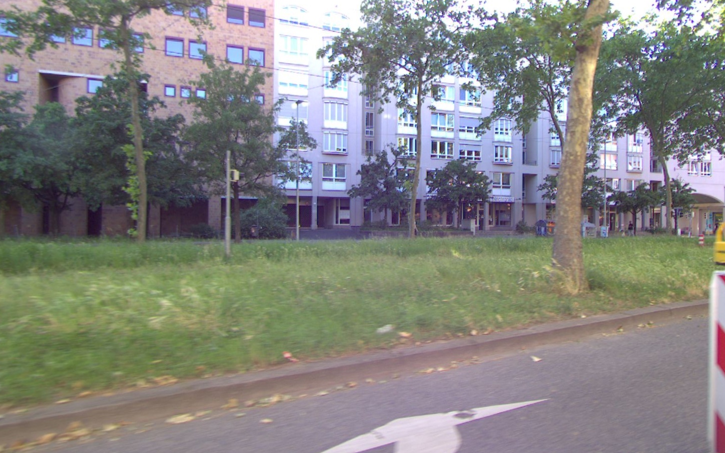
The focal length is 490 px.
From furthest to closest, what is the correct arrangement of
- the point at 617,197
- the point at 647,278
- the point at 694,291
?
1. the point at 617,197
2. the point at 647,278
3. the point at 694,291

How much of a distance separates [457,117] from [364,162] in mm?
14186

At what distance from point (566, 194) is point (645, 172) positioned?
192 feet

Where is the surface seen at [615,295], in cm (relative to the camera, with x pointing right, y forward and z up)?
(416, 801, -108)

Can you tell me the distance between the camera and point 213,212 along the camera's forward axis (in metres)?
41.8

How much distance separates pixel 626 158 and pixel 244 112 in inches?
1865

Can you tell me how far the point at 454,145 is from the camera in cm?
4941

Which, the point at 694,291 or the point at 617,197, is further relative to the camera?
the point at 617,197

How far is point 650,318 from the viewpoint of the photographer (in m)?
7.24

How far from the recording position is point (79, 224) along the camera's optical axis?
38670mm

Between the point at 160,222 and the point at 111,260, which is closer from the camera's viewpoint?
the point at 111,260

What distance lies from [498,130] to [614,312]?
154 feet

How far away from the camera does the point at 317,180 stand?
44.9 metres

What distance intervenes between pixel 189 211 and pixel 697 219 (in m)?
77.5

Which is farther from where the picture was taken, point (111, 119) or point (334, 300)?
point (111, 119)

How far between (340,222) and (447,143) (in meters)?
13.3

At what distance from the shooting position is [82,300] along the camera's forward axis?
5.88 meters

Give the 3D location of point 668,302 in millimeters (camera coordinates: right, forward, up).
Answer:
(4893, 7763, -1166)

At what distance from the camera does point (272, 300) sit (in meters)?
6.60

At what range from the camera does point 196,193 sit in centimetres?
3760

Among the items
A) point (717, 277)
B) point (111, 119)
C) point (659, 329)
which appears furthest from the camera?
point (111, 119)

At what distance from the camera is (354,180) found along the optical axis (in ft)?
151

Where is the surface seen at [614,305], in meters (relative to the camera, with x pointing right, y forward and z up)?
(3.88, 7.49, -1.16)
